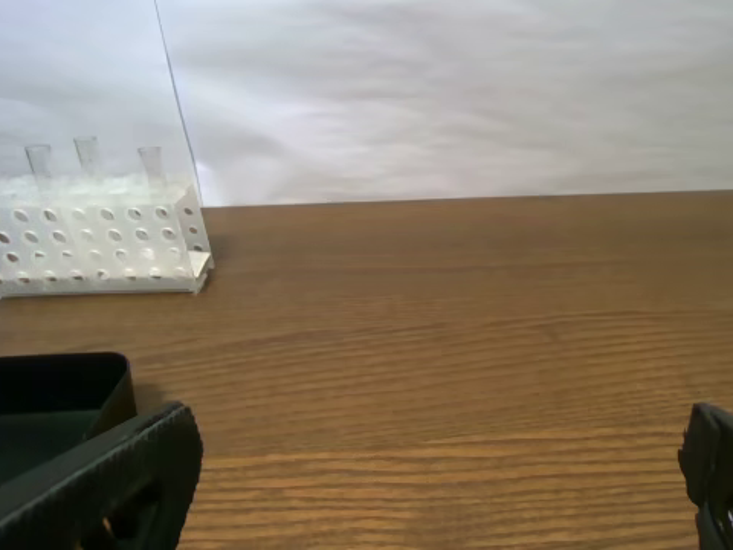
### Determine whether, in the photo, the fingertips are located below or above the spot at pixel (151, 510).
In the photo, the fingertips are above the spot at pixel (151, 510).

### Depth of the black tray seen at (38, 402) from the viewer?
Looks like 314 mm.

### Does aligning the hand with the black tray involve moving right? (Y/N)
N

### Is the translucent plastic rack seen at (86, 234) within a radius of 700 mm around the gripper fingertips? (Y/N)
Y

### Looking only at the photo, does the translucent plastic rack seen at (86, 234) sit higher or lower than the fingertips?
In the photo, the translucent plastic rack seen at (86, 234) appears higher than the fingertips.

